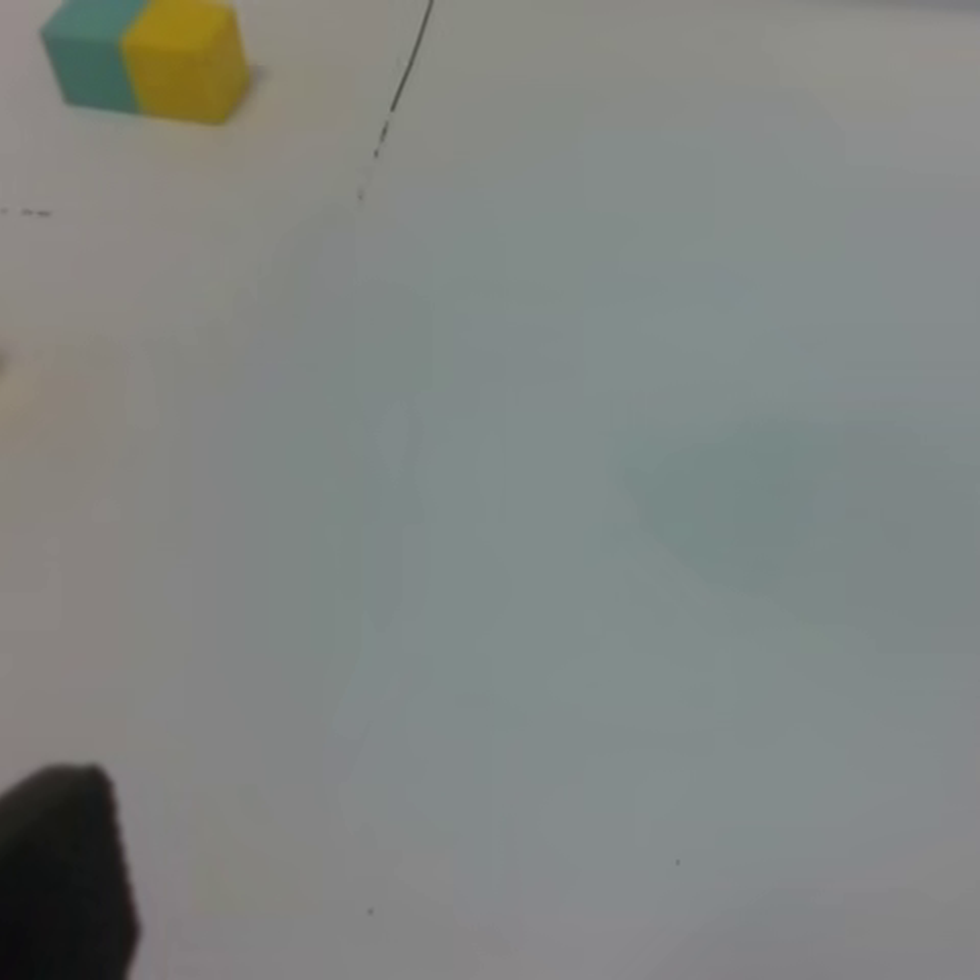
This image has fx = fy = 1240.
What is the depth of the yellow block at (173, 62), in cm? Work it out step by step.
Physical size ≈ 5.3 cm
Opposite edges: (125, 62), (246, 62)
Size in pixels = 246 - 125 = 121 px
Depth = focal length × physical size / size in pixels = 1240 × 5.3 / 121 = 54.3 cm
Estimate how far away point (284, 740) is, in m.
0.386
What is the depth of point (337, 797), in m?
0.375
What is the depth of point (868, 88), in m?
0.607
